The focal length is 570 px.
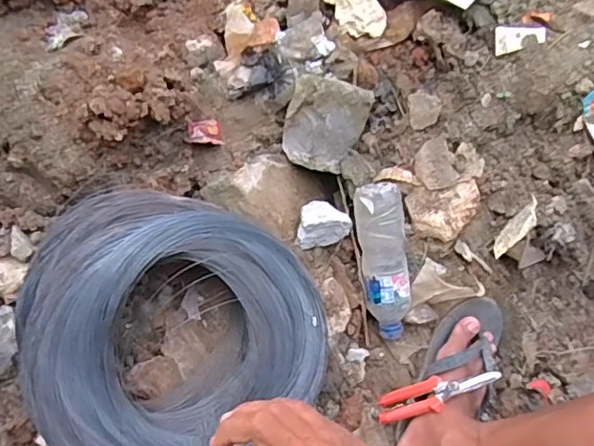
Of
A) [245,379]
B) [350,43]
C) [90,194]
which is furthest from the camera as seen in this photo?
[350,43]

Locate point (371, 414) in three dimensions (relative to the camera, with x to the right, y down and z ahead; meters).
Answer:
(0.105, 0.271, 0.820)

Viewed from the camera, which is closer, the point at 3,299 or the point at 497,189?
the point at 3,299

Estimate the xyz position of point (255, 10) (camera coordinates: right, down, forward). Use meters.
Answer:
(-0.066, -0.335, 0.894)

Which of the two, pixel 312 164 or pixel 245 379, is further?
pixel 312 164

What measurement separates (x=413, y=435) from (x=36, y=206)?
604mm

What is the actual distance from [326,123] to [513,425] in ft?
1.47

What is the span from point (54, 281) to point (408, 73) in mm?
583

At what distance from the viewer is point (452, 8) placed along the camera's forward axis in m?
0.83

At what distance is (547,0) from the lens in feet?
2.62

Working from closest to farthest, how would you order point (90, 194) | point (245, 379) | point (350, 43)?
point (245, 379) → point (90, 194) → point (350, 43)

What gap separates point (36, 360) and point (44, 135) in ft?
0.99

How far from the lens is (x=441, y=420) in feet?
2.49

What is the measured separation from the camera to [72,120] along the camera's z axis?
773 millimetres

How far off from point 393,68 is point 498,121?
0.18 m

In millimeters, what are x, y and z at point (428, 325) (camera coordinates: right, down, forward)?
(194, 151, 852)

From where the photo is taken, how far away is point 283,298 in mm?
709

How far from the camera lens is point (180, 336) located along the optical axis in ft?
2.63

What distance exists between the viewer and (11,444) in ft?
2.45

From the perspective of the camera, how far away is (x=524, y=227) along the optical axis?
0.77 metres

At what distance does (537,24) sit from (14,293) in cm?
79.0

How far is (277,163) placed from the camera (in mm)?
836

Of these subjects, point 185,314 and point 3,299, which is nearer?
point 3,299
